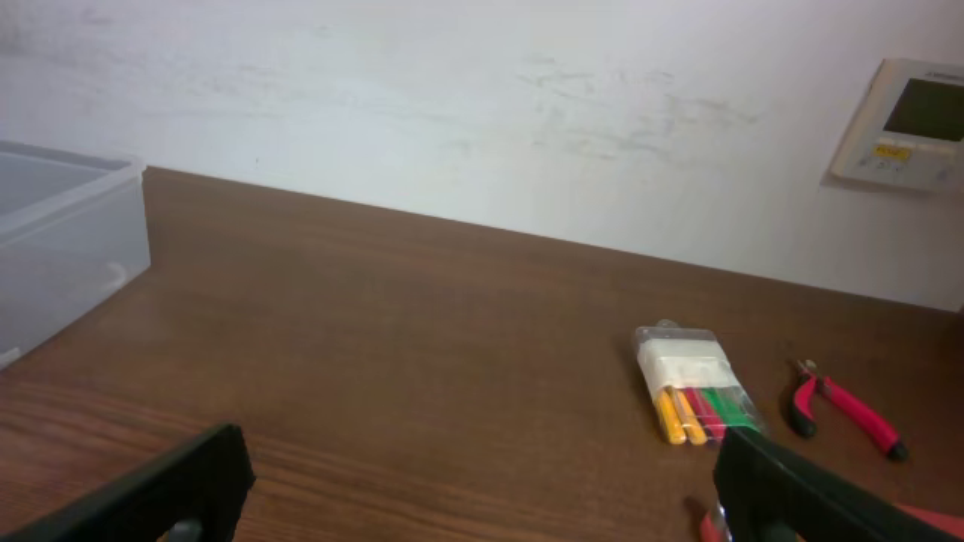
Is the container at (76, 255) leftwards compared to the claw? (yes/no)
Yes
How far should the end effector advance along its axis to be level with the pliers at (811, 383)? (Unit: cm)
Approximately 26.3cm
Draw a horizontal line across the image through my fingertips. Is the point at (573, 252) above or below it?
Above
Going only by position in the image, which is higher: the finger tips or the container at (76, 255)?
The container at (76, 255)
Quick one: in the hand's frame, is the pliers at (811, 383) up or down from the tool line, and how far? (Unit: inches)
7.3in down
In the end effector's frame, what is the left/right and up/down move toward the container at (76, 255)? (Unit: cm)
28.7cm left and 6.2cm down
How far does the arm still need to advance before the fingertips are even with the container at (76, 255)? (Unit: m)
Approximately 0.243m
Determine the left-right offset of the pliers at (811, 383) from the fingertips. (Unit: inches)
11.0in right
